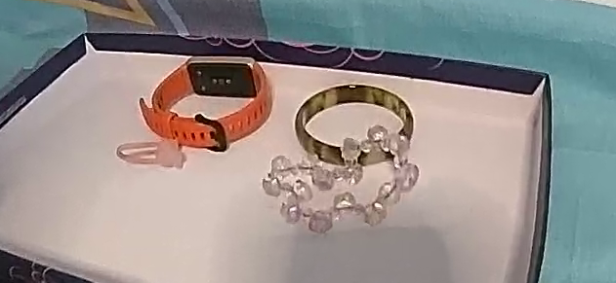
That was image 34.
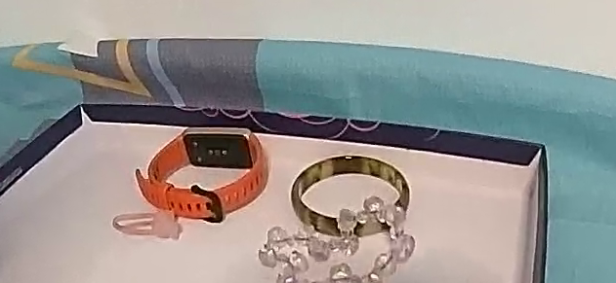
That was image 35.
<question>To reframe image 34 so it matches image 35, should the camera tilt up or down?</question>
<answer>up</answer>
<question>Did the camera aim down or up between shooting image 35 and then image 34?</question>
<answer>down</answer>
